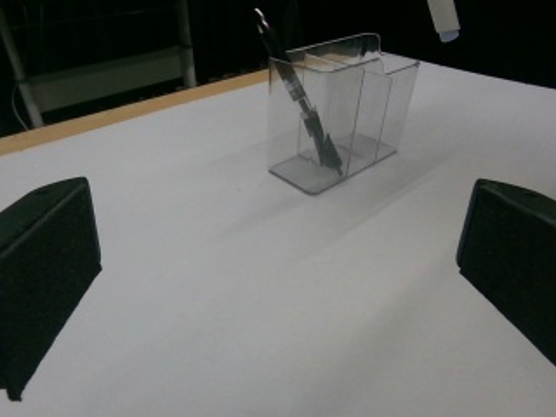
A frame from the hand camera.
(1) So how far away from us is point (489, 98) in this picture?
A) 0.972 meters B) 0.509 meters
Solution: B
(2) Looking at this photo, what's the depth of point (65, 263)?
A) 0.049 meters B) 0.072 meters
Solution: B
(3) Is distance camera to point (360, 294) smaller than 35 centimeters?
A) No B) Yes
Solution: B
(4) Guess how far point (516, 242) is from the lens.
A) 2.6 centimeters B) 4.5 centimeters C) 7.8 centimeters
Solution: C
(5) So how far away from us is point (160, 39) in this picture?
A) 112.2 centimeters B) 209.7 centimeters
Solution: B
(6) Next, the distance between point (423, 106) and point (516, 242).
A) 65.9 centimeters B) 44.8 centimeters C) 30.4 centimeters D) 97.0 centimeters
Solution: B
